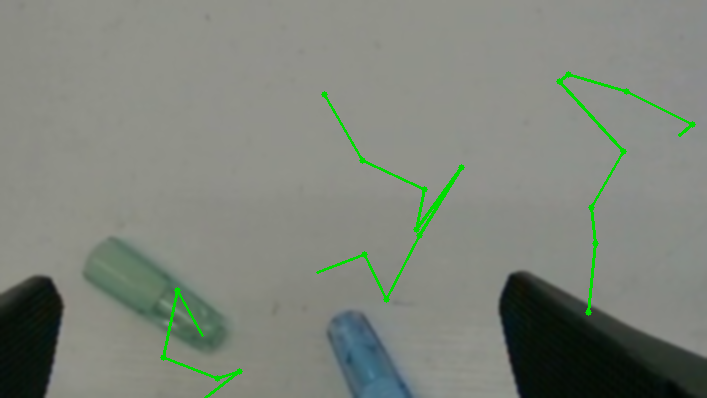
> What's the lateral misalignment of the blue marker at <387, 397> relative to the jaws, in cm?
right: 5
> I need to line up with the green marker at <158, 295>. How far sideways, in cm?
left: 6
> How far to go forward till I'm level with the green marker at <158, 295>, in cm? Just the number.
12
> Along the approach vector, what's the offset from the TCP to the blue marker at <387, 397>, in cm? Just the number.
6
